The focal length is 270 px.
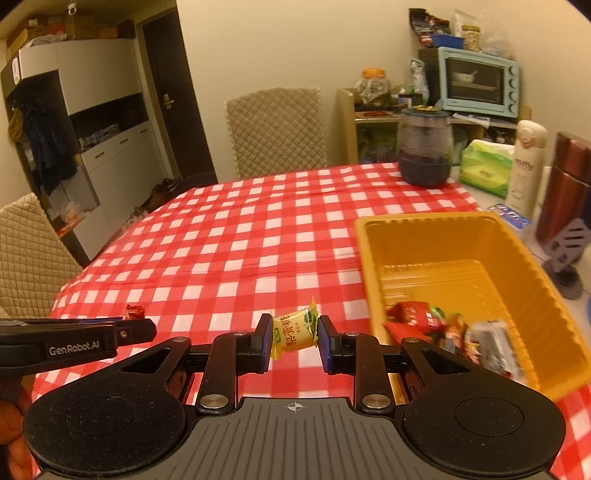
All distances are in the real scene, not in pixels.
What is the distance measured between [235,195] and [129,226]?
6.777 ft

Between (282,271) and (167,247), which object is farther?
(167,247)

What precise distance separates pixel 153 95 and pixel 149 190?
113.0 centimetres

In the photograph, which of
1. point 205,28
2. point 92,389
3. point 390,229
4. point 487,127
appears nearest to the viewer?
point 92,389

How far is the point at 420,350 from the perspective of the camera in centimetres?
8.0

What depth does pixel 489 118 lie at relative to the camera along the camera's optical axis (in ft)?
2.975

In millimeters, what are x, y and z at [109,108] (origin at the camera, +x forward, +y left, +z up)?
(2020, 1842, 1467)

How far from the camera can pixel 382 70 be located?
1.008m

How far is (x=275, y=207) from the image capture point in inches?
21.08

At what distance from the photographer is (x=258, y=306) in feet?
1.115

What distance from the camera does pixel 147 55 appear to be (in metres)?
2.214

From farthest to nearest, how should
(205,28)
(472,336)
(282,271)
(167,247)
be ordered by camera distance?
(205,28) > (167,247) > (282,271) > (472,336)

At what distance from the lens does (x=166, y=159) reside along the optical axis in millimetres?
2886

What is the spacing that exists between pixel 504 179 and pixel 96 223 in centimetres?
254.1

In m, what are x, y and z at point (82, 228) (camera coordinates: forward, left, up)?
(1.707, 1.673, 0.210)

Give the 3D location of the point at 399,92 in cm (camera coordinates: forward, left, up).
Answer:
(111.7, -51.6, 80.0)

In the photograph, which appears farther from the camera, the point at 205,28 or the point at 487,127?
the point at 205,28

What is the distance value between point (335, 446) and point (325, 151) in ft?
4.079

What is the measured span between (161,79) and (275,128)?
2.425 m

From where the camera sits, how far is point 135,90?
2.239 m

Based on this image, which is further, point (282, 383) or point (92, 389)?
point (282, 383)

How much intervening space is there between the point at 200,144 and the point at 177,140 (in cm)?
31.6

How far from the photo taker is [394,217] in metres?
0.335
